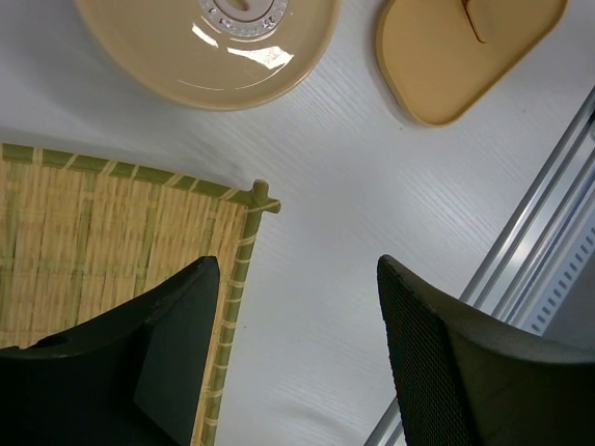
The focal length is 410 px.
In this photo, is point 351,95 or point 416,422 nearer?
point 416,422

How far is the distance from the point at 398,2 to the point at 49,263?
0.268 meters

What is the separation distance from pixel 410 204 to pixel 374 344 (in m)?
0.121

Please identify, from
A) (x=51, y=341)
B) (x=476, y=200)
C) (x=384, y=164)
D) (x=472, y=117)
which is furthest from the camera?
(x=476, y=200)

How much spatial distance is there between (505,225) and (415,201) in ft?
0.373

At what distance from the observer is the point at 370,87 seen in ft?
0.925

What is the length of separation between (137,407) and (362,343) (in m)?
0.280

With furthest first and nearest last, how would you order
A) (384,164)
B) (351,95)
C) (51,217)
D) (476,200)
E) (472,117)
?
1. (476,200)
2. (472,117)
3. (384,164)
4. (351,95)
5. (51,217)

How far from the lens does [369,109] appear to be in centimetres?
28.6

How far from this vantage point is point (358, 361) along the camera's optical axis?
34.0cm

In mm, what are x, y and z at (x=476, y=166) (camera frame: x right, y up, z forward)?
(151, 48, 343)

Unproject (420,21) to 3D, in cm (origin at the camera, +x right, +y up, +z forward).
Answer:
(8.5, 14.1, 27.9)

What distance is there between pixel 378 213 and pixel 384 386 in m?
0.161

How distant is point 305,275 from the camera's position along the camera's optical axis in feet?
0.977

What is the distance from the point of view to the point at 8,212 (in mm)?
204

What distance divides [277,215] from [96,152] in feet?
0.385

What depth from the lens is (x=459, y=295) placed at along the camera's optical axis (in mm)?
374

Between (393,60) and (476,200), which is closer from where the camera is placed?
(393,60)

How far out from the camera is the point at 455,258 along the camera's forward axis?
1.179 ft

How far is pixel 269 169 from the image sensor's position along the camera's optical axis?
0.266m

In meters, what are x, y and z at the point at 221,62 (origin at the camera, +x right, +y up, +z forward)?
(-0.033, 0.069, 0.172)

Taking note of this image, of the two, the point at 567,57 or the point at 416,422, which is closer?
the point at 416,422

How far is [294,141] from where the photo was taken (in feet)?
0.880
